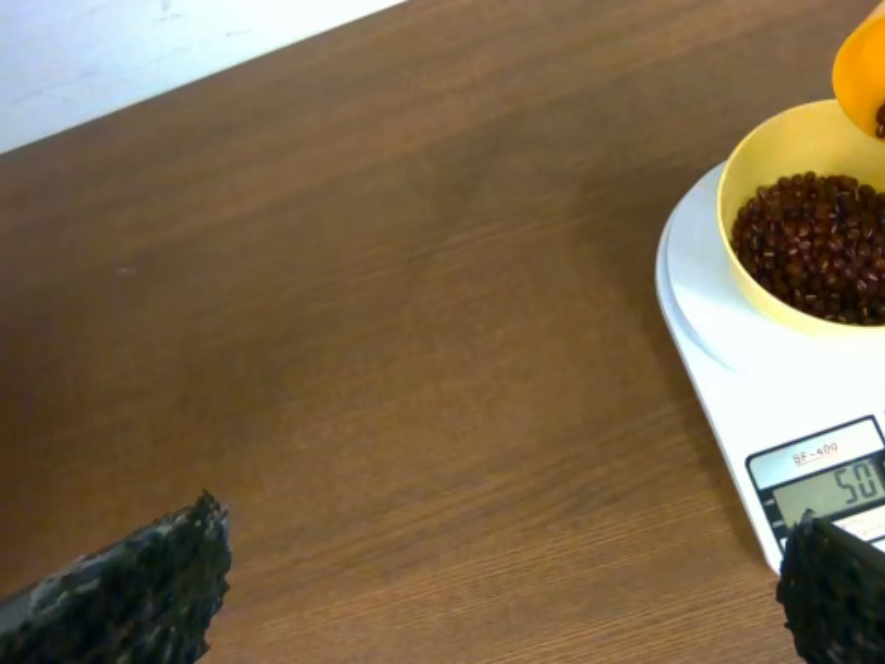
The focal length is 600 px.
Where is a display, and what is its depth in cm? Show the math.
Position in the image: (843, 487)
Edge pixels: (780, 509), (879, 476)
Span in pixels = √((879 - 780)² + (509 - 476)²) = 104 px
Real span ≈ 5.1 cm
Depth = focal length · real span / span in pixels = 600 · 5.1 / 104 = 29.4 cm
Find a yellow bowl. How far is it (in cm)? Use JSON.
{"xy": [806, 139], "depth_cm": 30.3}
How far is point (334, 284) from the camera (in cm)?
40.5
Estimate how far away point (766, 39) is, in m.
0.415
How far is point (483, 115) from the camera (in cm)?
43.4
